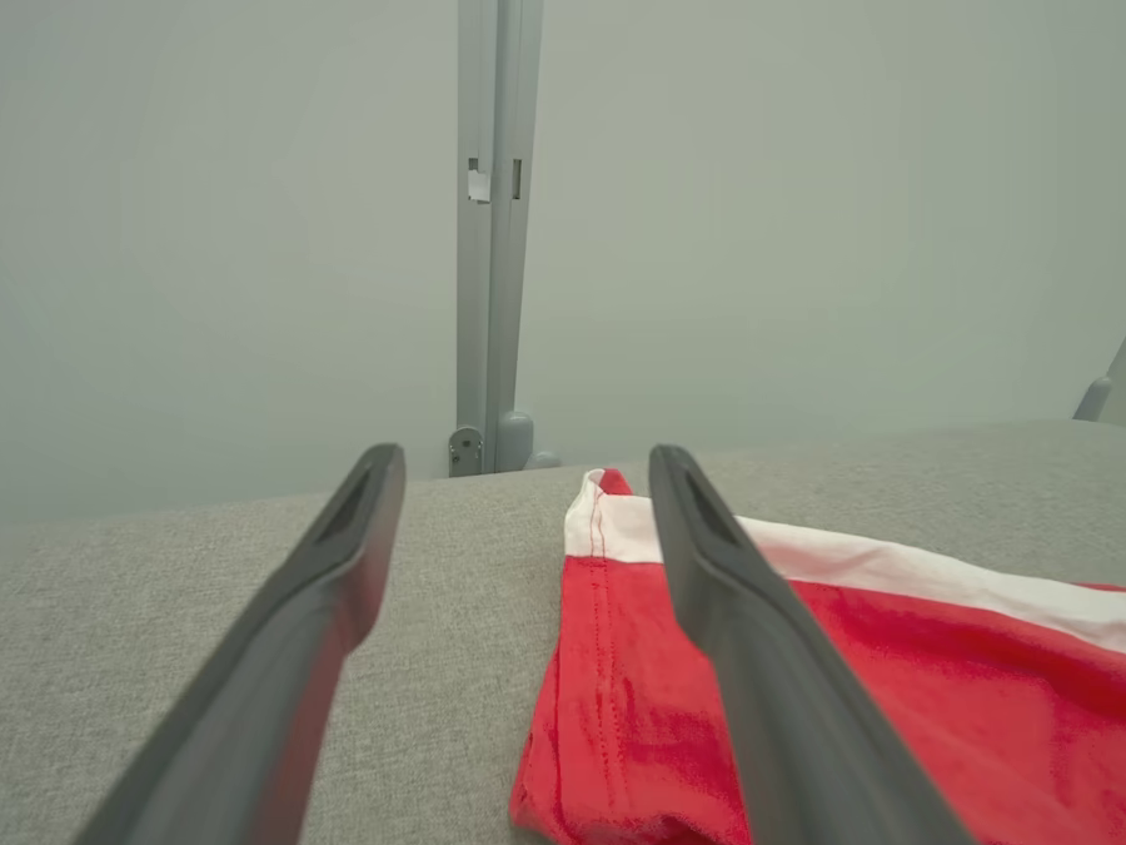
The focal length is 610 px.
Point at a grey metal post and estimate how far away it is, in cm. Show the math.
Position in the image: (478, 225)
Opposite edges: (456, 237), (526, 239)
Size in pixels = √((526 − 456)² + (239 − 237)²) = 70 px
Physical size ≈ 6.9 cm
Distance from the camera = focal length × physical size ÷ size in pixels = 610 × 6.9 ÷ 70 = 60.1 cm
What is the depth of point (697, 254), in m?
0.645
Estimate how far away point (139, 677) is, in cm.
20.5
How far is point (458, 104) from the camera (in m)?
0.507
